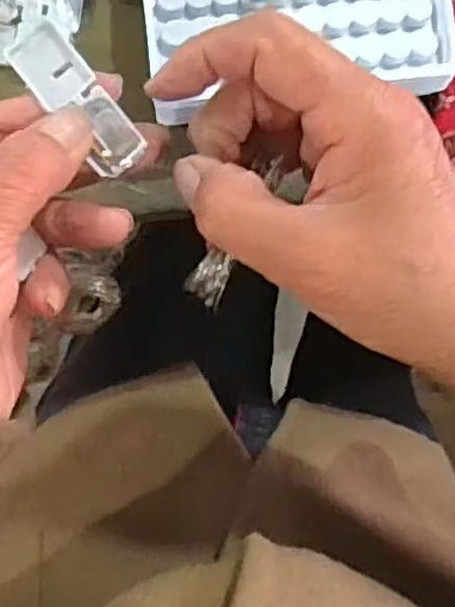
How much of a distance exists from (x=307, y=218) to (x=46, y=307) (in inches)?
3.37

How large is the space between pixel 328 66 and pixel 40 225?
0.349 ft

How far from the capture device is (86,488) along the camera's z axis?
0.40 metres

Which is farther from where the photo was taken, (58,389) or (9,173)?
(58,389)

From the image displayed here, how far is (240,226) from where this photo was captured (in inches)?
8.64

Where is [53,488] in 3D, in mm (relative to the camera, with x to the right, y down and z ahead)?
(-98, 104, 408)

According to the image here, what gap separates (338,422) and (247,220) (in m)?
0.25

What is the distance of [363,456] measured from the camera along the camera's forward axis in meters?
0.40

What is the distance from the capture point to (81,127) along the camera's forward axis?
22.9 centimetres

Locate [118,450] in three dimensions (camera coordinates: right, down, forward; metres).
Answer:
(-0.061, 0.082, 0.411)

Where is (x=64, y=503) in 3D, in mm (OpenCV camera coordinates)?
(-89, 108, 397)

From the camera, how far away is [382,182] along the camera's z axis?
0.21 m

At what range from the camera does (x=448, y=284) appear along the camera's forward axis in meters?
0.21

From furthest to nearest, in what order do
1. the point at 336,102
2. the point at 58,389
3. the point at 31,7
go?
the point at 58,389 → the point at 31,7 → the point at 336,102

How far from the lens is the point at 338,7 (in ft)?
1.02

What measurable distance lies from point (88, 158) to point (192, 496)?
185 mm

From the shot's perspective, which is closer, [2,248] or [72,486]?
[2,248]

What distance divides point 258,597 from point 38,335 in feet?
0.43

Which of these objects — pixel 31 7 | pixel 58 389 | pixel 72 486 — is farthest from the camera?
pixel 58 389

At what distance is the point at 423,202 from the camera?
0.698ft

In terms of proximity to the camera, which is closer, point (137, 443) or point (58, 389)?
point (137, 443)

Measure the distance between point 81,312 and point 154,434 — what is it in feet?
0.48

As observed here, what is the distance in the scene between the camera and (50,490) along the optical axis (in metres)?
0.41
